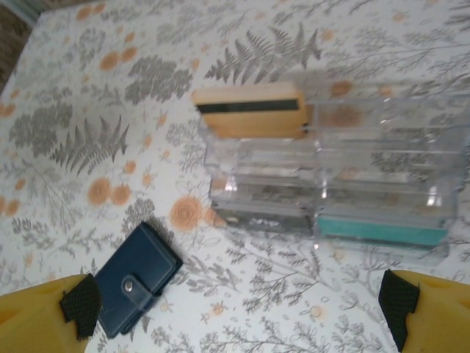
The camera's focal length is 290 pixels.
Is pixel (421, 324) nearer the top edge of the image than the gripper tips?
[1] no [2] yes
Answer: 1
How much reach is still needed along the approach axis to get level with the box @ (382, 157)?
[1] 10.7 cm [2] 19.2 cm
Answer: 2
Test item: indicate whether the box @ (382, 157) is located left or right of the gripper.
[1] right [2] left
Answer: 1
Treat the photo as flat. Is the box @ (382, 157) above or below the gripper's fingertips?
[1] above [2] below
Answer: 1
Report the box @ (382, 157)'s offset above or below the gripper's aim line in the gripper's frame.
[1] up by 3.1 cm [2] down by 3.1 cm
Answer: 2
